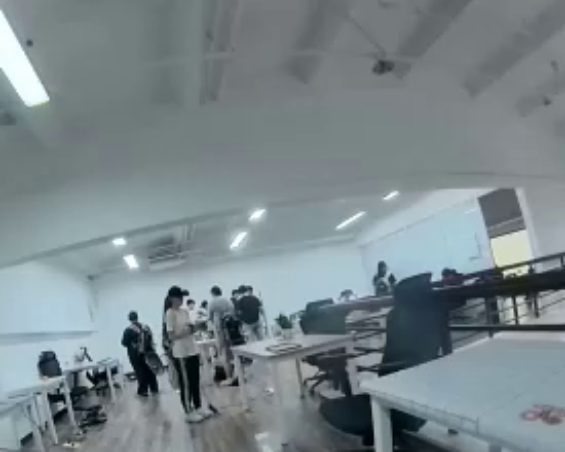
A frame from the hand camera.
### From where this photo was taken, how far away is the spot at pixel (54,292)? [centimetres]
399.7 centimetres.

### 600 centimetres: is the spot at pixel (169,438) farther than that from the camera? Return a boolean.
False

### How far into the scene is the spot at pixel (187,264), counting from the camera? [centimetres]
538.9 centimetres.

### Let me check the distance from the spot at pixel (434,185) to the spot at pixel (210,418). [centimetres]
429.7 centimetres.

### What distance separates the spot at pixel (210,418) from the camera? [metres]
3.063 metres.

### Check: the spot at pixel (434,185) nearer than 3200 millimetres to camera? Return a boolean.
False

